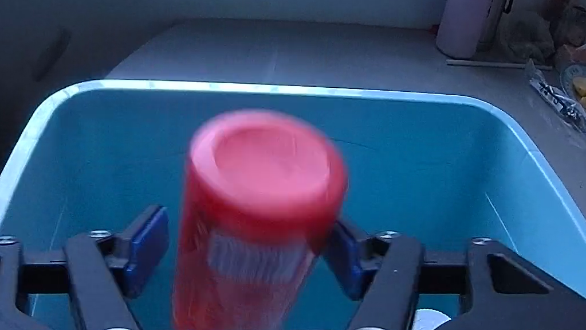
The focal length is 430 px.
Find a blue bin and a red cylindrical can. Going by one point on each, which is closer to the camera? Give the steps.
Blue bin: pixel (444, 171), depth ≈ 29.3 cm
Red cylindrical can: pixel (268, 223), depth ≈ 10.3 cm
Compare the depths: 10.3 < 29.3
Closer to the camera: red cylindrical can
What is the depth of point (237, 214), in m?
0.103
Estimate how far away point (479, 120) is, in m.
0.272
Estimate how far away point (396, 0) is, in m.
0.763
